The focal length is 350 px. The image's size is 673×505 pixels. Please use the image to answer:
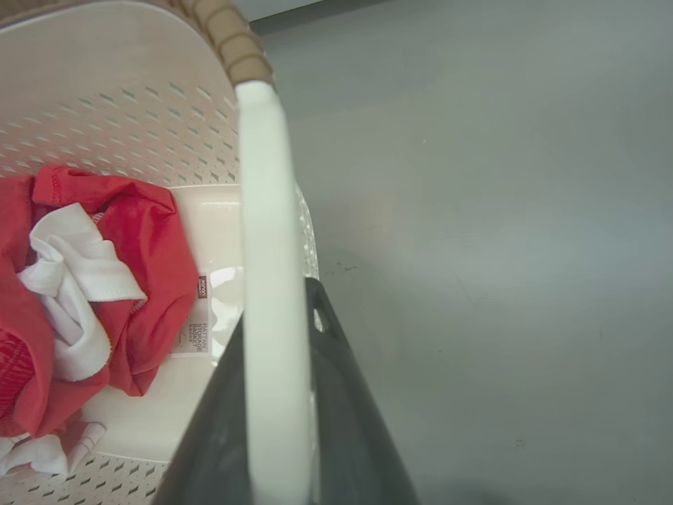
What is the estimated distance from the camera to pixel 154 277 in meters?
0.219

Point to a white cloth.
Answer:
(70,280)

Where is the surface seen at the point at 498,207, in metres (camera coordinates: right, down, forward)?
(0.166, -0.046, 0.376)

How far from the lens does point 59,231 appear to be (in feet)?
0.598

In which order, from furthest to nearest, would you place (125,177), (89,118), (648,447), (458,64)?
(458,64)
(648,447)
(125,177)
(89,118)

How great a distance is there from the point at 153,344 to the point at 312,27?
0.406 meters

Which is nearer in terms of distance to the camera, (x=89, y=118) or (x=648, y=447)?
(x=89, y=118)

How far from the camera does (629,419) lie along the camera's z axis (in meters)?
0.319

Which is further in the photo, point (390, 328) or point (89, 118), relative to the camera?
point (390, 328)

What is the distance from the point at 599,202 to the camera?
357 millimetres

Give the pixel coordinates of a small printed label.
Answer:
(196, 319)

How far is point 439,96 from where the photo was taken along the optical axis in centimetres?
39.6

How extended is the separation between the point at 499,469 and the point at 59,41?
452 millimetres

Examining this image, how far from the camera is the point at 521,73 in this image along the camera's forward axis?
1.257 feet

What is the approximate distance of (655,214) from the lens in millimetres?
345

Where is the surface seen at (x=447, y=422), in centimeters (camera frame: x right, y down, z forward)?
(11.5, 17.6, 35.4)

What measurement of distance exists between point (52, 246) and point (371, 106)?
34.6 centimetres

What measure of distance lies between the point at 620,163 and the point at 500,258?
14.1 centimetres

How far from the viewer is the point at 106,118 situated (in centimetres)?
17.3
